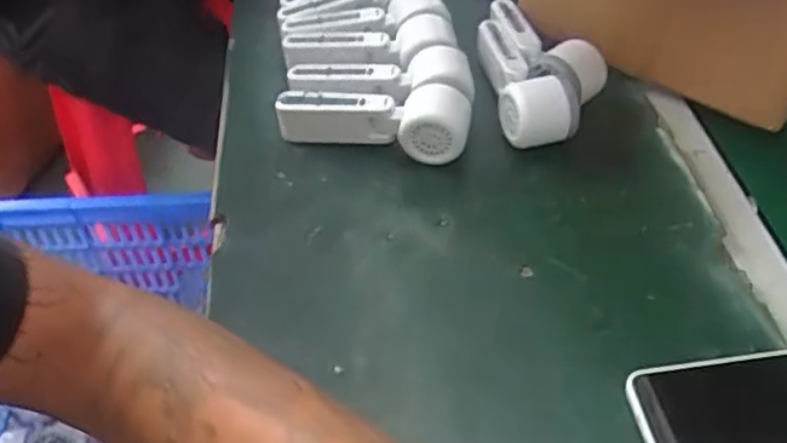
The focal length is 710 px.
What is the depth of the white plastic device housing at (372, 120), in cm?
62.5
